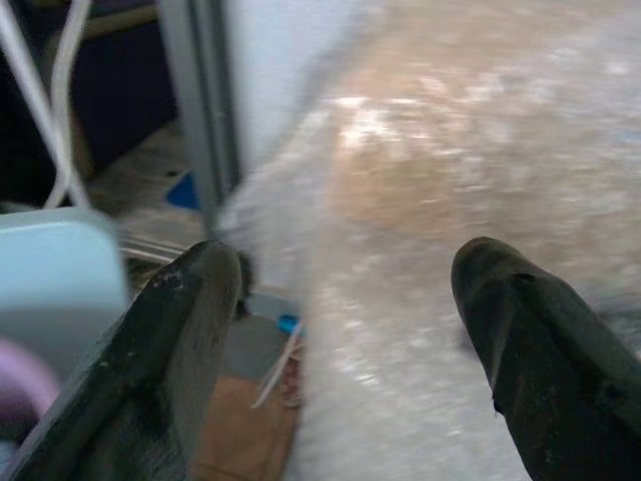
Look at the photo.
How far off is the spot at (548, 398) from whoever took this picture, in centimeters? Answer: Seen from the camera, the spot at (548, 398) lies at a depth of 6.6 centimeters.
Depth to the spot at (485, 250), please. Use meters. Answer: The estimated depth of the spot at (485, 250) from the camera is 0.094 meters.
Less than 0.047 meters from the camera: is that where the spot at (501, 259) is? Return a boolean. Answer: false
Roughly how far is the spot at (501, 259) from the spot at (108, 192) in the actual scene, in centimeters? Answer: Measured point to point, the spot at (501, 259) and the spot at (108, 192) are 99.1 centimeters apart.
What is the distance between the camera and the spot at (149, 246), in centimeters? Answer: Looking through the camera, the spot at (149, 246) is about 88.0 centimeters away.
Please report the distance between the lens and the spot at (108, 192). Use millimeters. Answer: In this image, the depth of the spot at (108, 192) is roughly 920 millimeters.
